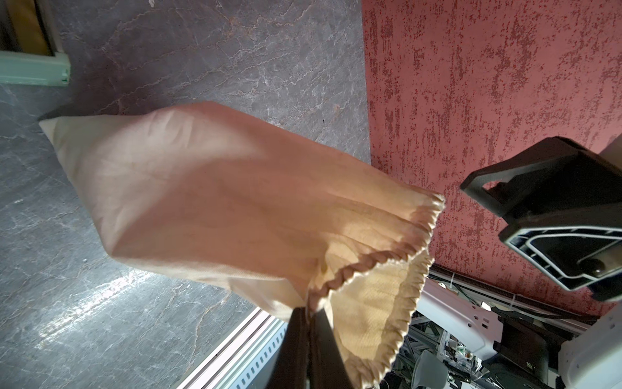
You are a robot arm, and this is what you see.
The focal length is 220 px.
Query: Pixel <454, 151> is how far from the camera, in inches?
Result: Its depth is about 22.2 in.
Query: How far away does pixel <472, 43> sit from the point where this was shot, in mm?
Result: Close to 459 mm.
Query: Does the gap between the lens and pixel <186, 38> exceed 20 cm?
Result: yes
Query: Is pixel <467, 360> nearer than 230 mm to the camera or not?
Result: no
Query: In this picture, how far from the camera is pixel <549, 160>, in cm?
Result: I'd say 15.1 cm.
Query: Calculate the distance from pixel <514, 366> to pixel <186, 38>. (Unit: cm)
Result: Just about 60.6 cm.
